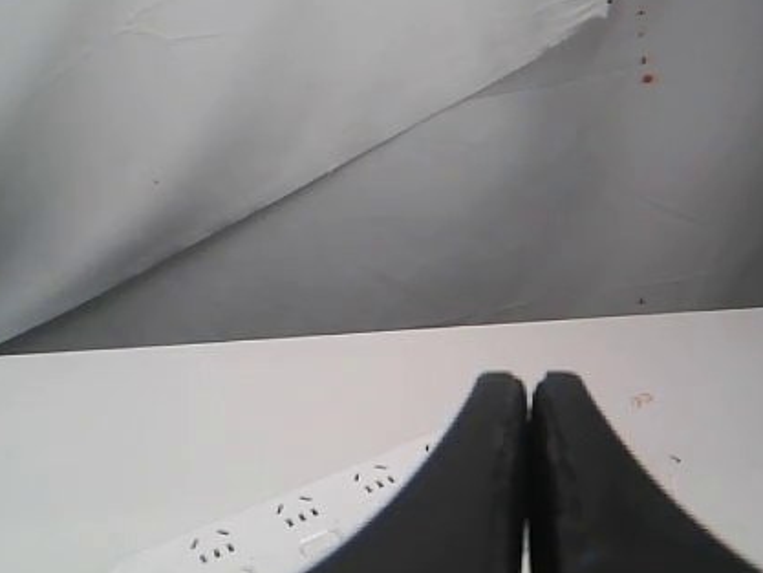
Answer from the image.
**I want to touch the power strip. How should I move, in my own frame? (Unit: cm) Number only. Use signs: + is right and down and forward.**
[-11.8, +21.6, +24.5]

